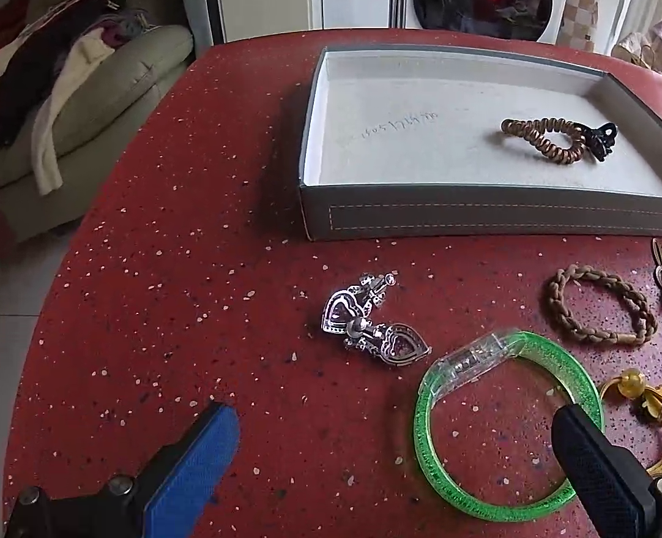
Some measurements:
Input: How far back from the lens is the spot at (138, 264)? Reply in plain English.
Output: Roughly 203 mm.
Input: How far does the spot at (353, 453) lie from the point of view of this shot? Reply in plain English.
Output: The depth is 127 mm.
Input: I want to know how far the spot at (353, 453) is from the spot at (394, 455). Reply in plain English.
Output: Estimated: 15 mm.
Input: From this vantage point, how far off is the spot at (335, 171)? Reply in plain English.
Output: Its depth is about 226 mm.
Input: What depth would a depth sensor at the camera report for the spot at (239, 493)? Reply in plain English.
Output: It's 121 mm away.
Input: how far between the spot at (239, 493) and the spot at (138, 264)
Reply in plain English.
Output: approx 142 mm
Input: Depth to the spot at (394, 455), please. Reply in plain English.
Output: It's 124 mm away.
